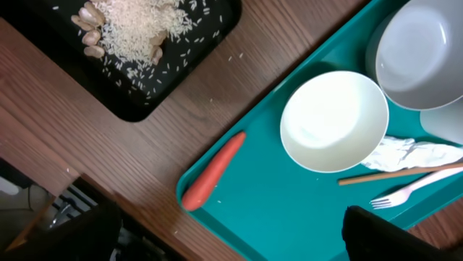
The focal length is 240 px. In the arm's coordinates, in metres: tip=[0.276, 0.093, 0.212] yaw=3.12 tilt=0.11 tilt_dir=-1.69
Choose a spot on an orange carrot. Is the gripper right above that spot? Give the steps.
Orange carrot: at (197, 195)
Where the gripper would land: (230, 99)
Offset right in the image ~ -0.044 m
Offset up in the image ~ -0.124 m
Image right, in the arm's axes = (cos(yaw), sin(yaw)) = (cos(3.12), sin(3.12)) = (-1.000, 0.022)
Image up, in the arm's axes = (-sin(yaw), cos(yaw)) = (-0.022, -1.000)
Move = offset right * image right + offset up * image up = -0.044 * (-1.000, 0.022) + (-0.124) * (-0.022, -1.000) = (0.047, 0.123) m
New position = tip + move = (0.276, 0.093) + (0.047, 0.123) = (0.323, 0.216) m
Length of the move = sqrt(0.047**2 + 0.123**2) = 0.132 m
Lined up (within 0.02 m)? 0.132 >= 0.02, so no
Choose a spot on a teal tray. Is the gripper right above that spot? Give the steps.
Teal tray: at (272, 210)
Where the gripper would land: (230, 99)
Offset right in the image ~ 0.065 m
Offset up in the image ~ -0.171 m
Image right, in the arm's axes = (cos(yaw), sin(yaw)) = (cos(3.12), sin(3.12)) = (-1.000, 0.022)
Image up, in the arm's axes = (-sin(yaw), cos(yaw)) = (-0.022, -1.000)
Move = offset right * image right + offset up * image up = 0.065 * (-1.000, 0.022) + (-0.171) * (-0.022, -1.000) = (-0.061, 0.172) m
New position = tip + move = (0.276, 0.093) + (-0.061, 0.172) = (0.215, 0.265) m
Length of the move = sqrt((-0.061)**2 + 0.172**2) = 0.182 m
Lined up (within 0.02 m)? 0.182 >= 0.02, so no
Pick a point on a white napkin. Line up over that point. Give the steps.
White napkin: at (399, 154)
Where the gripper would land: (230, 99)
Offset right in the image ~ 0.225 m
Offset up in the image ~ -0.067 m
Image right, in the arm's axes = (cos(yaw), sin(yaw)) = (cos(3.12), sin(3.12)) = (-1.000, 0.022)
Image up, in the arm's axes = (-sin(yaw), cos(yaw)) = (-0.022, -1.000)
Move = offset right * image right + offset up * image up = 0.225 * (-1.000, 0.022) + (-0.067) * (-0.022, -1.000) = (-0.224, 0.072) m
New position = tip + move = (0.276, 0.093) + (-0.224, 0.072) = (0.052, 0.165) m
Length of the move = sqrt((-0.224)**2 + 0.072**2) = 0.235 m
Lined up already (within 0.02 m)? 0.235 >= 0.02, so no
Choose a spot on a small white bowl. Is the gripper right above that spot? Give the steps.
Small white bowl: at (335, 118)
Where the gripper would land: (230, 99)
Offset right in the image ~ 0.133 m
Offset up in the image ~ -0.020 m
Image right, in the arm's axes = (cos(yaw), sin(yaw)) = (cos(3.12), sin(3.12)) = (-1.000, 0.022)
Image up, in the arm's axes = (-sin(yaw), cos(yaw)) = (-0.022, -1.000)
Move = offset right * image right + offset up * image up = 0.133 * (-1.000, 0.022) + (-0.020) * (-0.022, -1.000) = (-0.133, 0.023) m
New position = tip + move = (0.276, 0.093) + (-0.133, 0.023) = (0.143, 0.116) m
Length of the move = sqrt((-0.133)**2 + 0.023**2) = 0.135 m
Lined up (within 0.02 m)? 0.135 >= 0.02, so no
